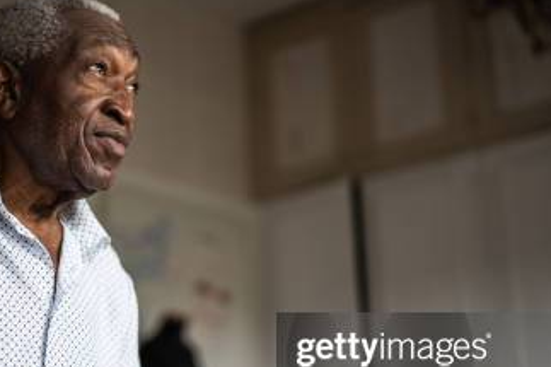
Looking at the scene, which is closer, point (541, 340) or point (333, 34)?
point (541, 340)

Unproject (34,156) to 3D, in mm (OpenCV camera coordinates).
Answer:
(-246, -28, 1062)

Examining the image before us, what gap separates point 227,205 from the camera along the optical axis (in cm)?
414

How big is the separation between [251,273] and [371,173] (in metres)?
0.64

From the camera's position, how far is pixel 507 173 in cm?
359

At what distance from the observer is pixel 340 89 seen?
4.09 metres

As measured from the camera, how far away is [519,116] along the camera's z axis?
11.9 ft

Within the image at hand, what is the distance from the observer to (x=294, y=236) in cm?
410

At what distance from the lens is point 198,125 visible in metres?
4.13

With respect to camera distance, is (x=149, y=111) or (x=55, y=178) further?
(x=149, y=111)

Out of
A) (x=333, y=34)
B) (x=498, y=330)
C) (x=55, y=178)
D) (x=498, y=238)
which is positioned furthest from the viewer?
(x=333, y=34)

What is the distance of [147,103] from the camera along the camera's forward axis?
3891 millimetres

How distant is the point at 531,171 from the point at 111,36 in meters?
2.63

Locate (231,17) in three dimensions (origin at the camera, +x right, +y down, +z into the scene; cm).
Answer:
(-18, -68, 435)

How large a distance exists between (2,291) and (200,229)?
305 cm

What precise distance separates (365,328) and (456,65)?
279 cm

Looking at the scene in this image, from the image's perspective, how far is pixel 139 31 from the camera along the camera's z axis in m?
3.89

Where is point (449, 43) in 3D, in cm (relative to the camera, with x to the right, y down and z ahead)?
(61, -49, 383)

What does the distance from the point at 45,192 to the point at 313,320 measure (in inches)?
12.7

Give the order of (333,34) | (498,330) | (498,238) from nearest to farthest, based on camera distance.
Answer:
(498,330), (498,238), (333,34)

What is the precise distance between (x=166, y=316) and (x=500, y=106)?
1.35 meters

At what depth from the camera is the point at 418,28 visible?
12.9 ft

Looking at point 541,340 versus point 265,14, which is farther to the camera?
point 265,14
